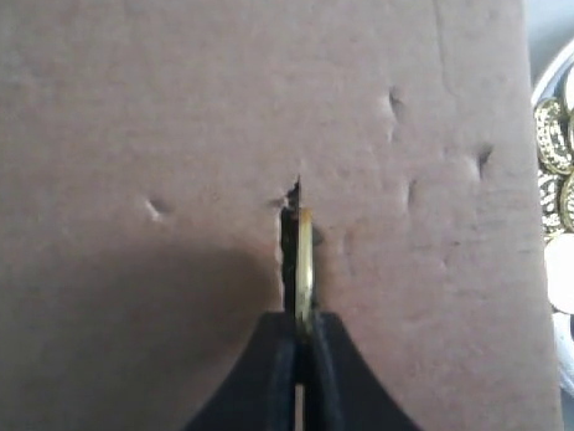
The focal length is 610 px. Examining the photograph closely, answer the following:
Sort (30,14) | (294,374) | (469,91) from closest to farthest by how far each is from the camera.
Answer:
(294,374)
(30,14)
(469,91)

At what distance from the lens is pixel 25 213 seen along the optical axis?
5.12 inches

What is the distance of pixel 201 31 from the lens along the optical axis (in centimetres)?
13.7

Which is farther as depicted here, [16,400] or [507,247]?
[507,247]

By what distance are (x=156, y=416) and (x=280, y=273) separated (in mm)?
41

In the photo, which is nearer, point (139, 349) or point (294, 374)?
point (294, 374)

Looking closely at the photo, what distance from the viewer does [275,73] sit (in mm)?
141

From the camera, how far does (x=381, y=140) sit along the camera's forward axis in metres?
0.146

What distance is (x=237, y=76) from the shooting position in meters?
0.139

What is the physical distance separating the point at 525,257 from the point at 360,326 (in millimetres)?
46

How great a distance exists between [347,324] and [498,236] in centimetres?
4.4

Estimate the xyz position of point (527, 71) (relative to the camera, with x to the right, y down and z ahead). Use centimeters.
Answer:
(6.1, -3.7, 15.4)

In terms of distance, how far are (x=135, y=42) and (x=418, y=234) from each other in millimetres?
79

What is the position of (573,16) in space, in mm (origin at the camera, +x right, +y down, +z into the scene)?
(132, -91, 278)

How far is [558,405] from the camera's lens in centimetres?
15.6

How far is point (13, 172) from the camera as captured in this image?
0.425 ft

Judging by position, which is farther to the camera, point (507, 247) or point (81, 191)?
point (507, 247)

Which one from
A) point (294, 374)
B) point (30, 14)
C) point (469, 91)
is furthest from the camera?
point (469, 91)

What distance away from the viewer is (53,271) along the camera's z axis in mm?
131

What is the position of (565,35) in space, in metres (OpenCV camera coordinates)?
(0.128, -0.082, 0.277)

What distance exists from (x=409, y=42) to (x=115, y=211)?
8.0 cm

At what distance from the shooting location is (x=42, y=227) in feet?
0.429
